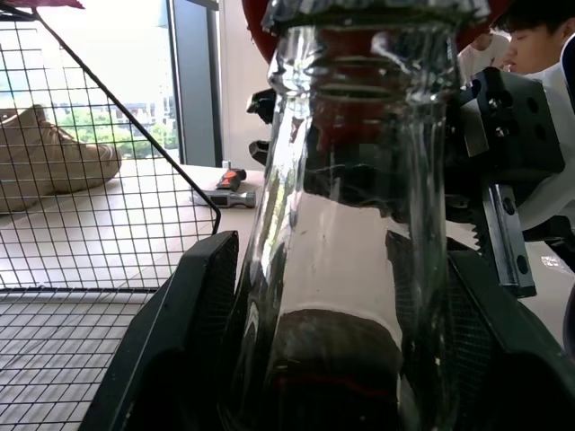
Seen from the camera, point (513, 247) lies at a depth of 4.7 inches.
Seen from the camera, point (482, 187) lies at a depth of 5.0 inches.
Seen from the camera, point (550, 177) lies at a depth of 5.2 inches.
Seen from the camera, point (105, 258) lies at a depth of 12.1 inches.
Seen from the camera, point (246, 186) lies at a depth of 21.3 inches.
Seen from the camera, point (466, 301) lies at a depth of 2.7 inches.
